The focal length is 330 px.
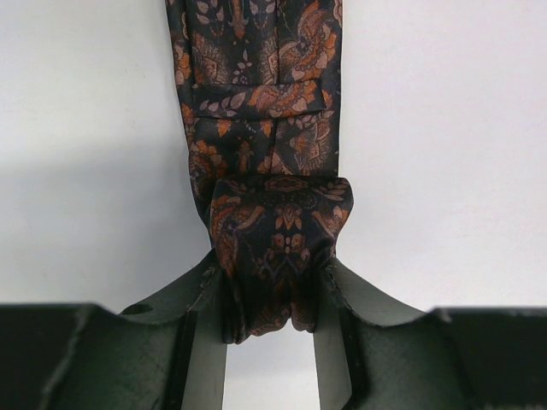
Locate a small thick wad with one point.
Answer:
(278, 248)

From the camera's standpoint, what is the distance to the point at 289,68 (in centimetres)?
12.6

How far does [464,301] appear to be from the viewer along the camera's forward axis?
17.5cm

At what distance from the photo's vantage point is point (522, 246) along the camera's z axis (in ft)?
0.542

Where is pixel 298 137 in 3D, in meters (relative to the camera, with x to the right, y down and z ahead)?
(0.009, -0.028, 0.135)

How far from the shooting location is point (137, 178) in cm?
14.5

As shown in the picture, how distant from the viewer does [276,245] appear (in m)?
0.112

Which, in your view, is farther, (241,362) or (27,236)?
(241,362)

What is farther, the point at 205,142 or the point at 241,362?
the point at 241,362

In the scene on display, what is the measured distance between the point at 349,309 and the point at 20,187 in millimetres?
150

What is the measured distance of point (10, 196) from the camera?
0.478ft

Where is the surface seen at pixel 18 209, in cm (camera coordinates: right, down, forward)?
(-11.5, 0.1, 14.8)

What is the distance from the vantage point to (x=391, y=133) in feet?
0.471

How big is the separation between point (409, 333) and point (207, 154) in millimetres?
109

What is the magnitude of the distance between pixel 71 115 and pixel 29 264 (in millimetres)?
76

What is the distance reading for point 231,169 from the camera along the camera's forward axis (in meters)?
0.138

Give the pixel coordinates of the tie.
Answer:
[256, 85]

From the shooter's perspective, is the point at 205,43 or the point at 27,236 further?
the point at 27,236
